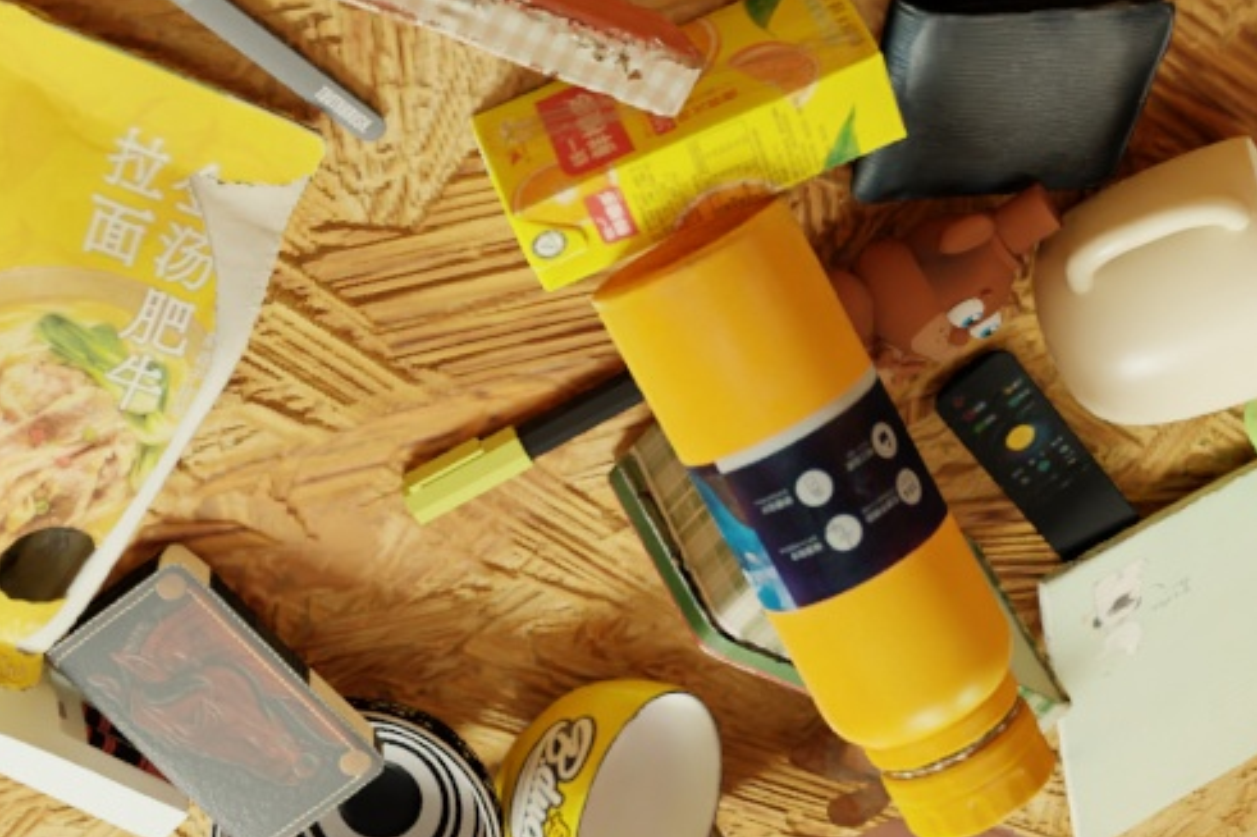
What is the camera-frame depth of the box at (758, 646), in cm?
97.0
